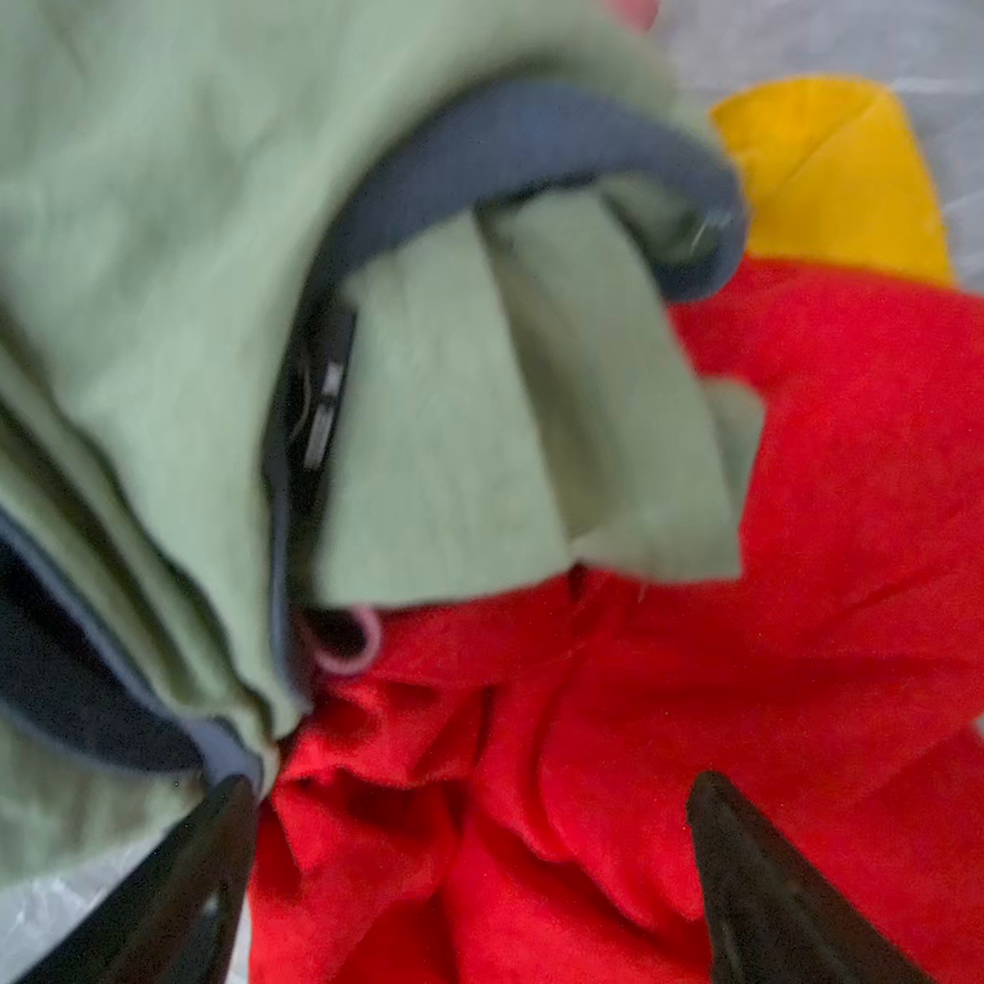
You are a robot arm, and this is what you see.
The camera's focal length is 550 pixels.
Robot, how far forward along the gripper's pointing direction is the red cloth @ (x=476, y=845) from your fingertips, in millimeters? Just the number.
40
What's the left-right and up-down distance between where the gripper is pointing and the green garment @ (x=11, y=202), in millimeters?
75 left and 86 up
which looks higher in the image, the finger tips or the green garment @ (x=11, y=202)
the green garment @ (x=11, y=202)
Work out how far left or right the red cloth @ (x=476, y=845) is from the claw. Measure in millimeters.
4 right
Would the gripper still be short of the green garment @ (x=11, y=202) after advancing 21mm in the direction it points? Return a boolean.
true
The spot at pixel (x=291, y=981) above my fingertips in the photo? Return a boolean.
false
